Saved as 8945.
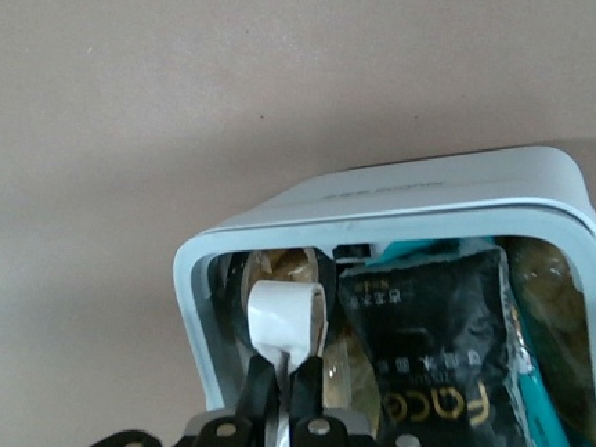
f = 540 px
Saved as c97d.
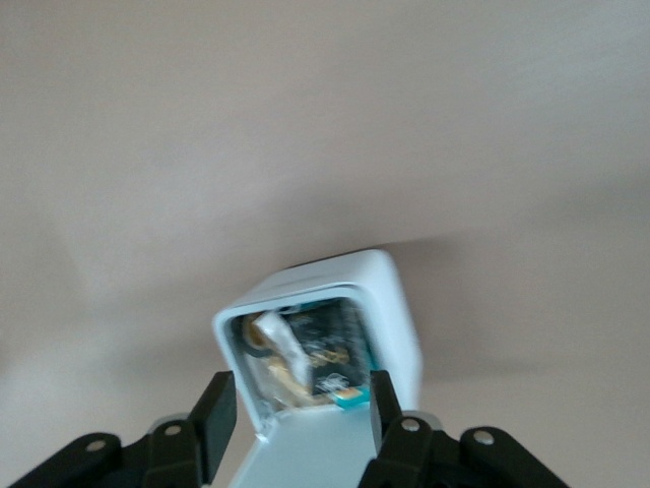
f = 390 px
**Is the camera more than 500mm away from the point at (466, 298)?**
No

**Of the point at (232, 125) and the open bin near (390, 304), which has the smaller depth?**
The open bin near (390, 304)

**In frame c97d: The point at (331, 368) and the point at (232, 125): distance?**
~268mm

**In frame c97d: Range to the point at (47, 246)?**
~555mm

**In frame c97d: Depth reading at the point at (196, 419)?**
~121mm

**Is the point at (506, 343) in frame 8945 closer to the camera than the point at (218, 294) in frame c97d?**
Yes

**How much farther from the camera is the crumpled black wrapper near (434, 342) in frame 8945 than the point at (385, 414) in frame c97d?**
44mm

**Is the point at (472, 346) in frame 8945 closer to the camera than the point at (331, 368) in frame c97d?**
Yes

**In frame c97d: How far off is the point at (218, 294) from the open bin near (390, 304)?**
~234mm

